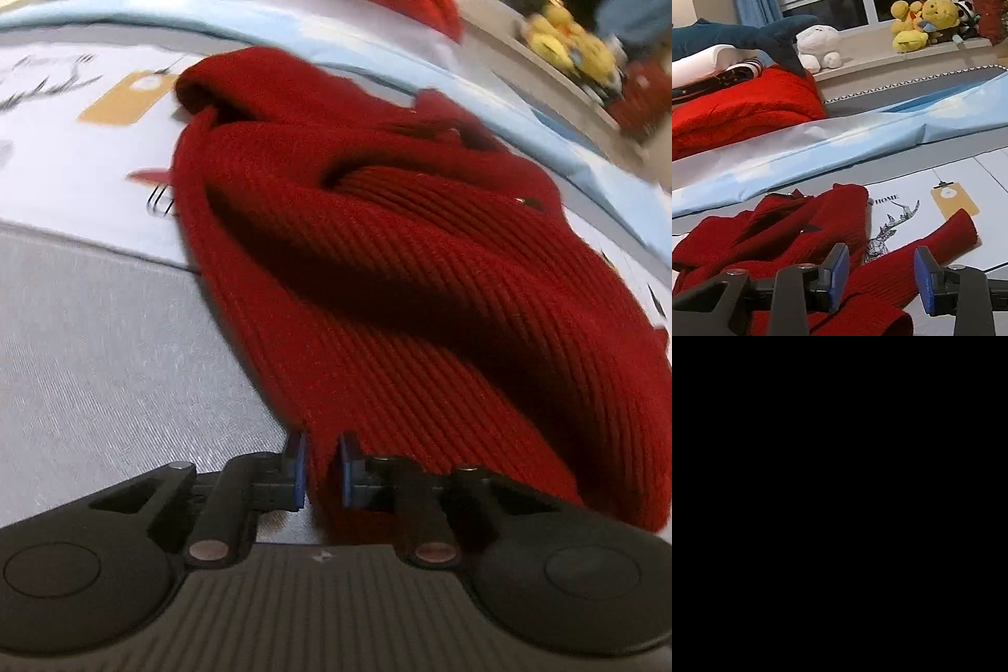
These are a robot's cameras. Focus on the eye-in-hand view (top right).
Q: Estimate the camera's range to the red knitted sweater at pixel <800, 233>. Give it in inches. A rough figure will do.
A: 20 in
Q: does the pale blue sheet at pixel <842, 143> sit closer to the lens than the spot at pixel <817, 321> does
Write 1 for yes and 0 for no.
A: 0
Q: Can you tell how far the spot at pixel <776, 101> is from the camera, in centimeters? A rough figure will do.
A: 92 cm
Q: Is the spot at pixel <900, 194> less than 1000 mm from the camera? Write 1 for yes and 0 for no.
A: 1
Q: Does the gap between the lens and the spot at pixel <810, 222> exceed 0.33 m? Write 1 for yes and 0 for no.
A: 1
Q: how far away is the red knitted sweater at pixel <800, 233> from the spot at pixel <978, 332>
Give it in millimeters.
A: 478 mm
